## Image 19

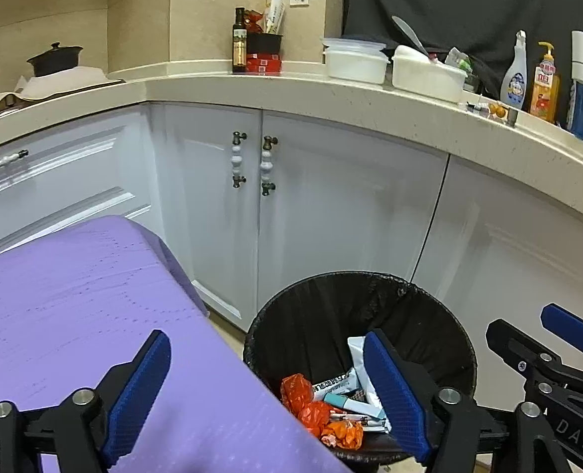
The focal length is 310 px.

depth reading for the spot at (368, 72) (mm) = 706
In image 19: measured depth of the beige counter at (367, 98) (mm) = 392
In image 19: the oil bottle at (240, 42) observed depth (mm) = 842
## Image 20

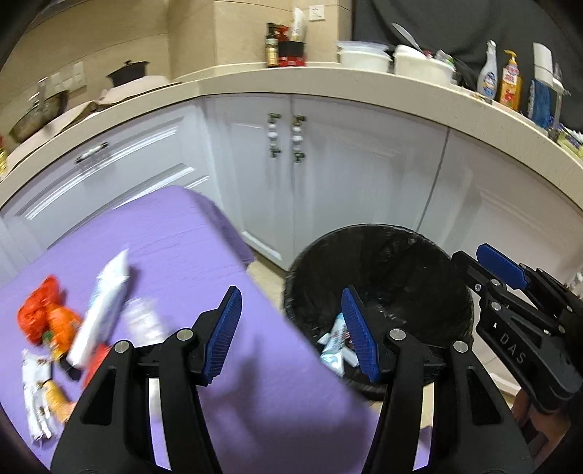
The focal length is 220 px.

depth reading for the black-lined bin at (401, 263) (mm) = 371
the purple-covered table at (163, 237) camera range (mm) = 242
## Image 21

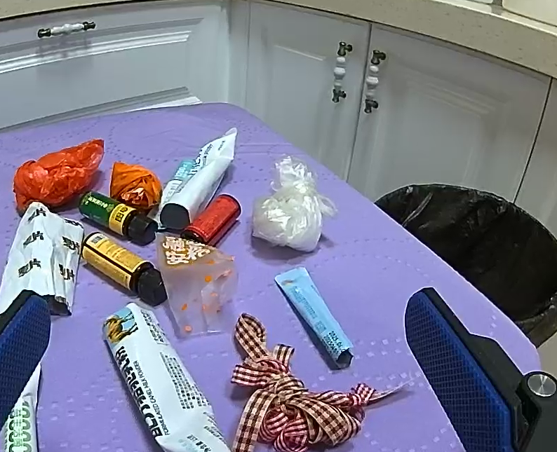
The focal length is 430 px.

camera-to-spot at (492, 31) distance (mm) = 525
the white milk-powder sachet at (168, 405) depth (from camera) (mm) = 191
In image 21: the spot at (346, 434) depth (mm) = 192
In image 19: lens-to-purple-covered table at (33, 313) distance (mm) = 212
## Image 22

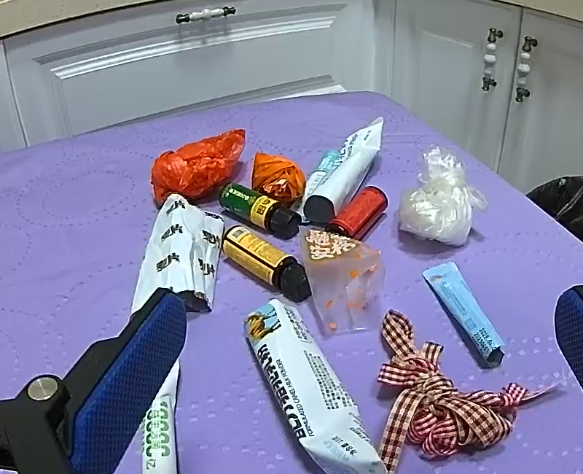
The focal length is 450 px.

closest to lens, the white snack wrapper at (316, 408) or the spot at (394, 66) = white snack wrapper at (316, 408)
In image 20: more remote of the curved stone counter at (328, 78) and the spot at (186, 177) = spot at (186, 177)
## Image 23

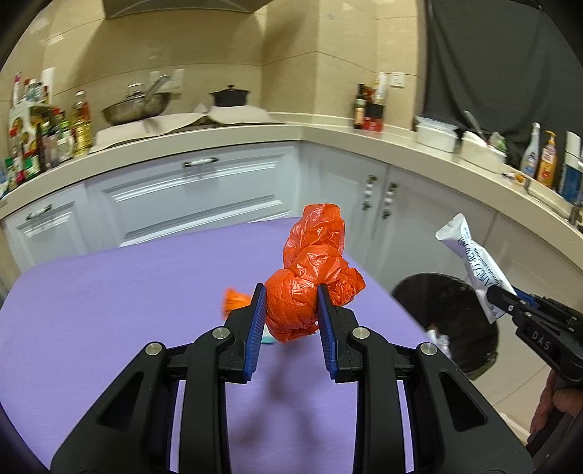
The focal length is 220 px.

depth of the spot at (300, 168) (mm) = 916
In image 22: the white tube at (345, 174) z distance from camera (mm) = 345
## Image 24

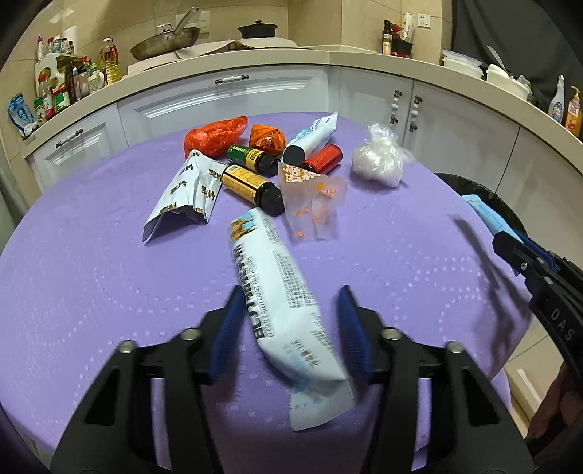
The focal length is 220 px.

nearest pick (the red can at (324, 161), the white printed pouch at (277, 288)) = white printed pouch
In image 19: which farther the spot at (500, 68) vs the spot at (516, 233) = spot at (500, 68)
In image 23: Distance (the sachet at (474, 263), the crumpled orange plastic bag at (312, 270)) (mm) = 185
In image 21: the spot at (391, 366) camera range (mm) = 249
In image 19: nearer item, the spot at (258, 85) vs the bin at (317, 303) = bin at (317, 303)
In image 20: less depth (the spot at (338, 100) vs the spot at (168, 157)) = spot at (338, 100)
